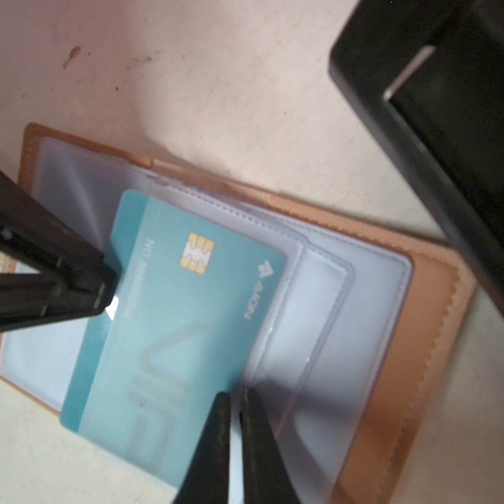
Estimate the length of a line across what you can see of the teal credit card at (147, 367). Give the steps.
True size ≈ 8.5 cm
Endpoints: (112, 453), (208, 220)
Size in pixels = √((208 - 112)² + (453 - 220)²) = 252 px
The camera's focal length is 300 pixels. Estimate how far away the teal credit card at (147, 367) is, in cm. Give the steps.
Depth = focal length × true size / size in pixels = 300 × 8.5 / 252 = 10.1 cm
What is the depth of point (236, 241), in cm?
9.1
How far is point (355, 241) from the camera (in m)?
0.085
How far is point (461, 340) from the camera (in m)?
0.083
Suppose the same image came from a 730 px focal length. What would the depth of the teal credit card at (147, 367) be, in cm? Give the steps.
Depth = focal length × true size / size in pixels = 730 × 8.5 / 252 = 24.6 cm
